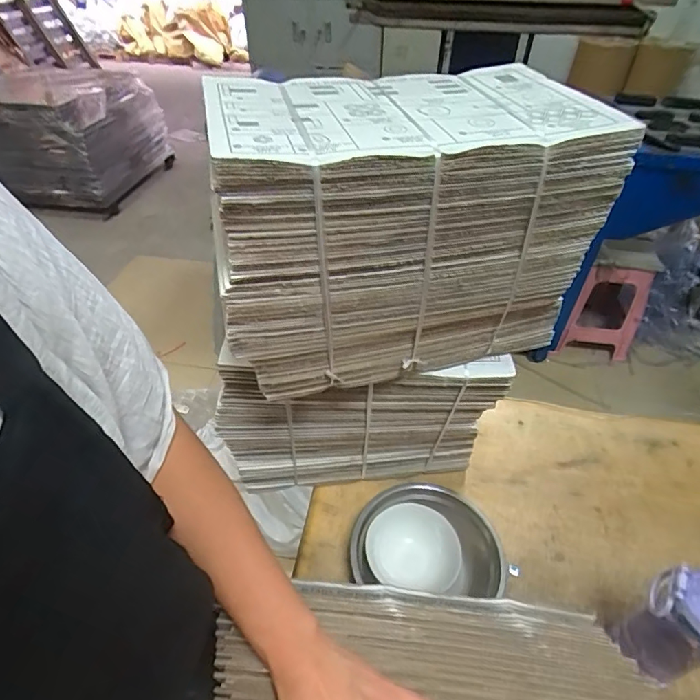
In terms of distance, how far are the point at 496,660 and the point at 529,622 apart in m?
0.049

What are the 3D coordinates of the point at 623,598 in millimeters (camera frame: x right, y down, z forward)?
(397, 361, 665)

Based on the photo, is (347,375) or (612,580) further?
(612,580)

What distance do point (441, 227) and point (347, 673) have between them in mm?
393

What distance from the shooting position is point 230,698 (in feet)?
1.262

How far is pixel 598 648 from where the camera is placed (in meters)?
0.417

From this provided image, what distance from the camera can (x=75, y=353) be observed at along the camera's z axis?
26.5 centimetres

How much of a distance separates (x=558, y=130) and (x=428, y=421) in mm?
402

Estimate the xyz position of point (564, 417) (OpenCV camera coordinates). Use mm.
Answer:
(430, 135, 917)

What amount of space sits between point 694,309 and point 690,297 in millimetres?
69

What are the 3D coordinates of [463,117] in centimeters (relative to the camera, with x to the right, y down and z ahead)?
(10.9, -22.3, 43.9)

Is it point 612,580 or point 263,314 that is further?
point 612,580

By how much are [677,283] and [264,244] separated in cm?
259.2

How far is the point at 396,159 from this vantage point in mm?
372

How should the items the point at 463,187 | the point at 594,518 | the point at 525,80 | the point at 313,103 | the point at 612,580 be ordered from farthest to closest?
the point at 594,518, the point at 612,580, the point at 525,80, the point at 313,103, the point at 463,187

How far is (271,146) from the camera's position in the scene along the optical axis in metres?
0.368

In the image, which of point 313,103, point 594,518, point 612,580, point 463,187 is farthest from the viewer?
point 594,518

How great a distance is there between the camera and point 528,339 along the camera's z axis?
59.9cm

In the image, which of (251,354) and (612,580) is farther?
(612,580)

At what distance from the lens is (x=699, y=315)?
230.2 cm

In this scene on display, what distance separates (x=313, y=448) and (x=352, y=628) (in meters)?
0.307

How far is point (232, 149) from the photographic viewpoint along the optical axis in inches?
14.09

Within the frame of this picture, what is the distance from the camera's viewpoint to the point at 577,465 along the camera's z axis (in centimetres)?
82.2
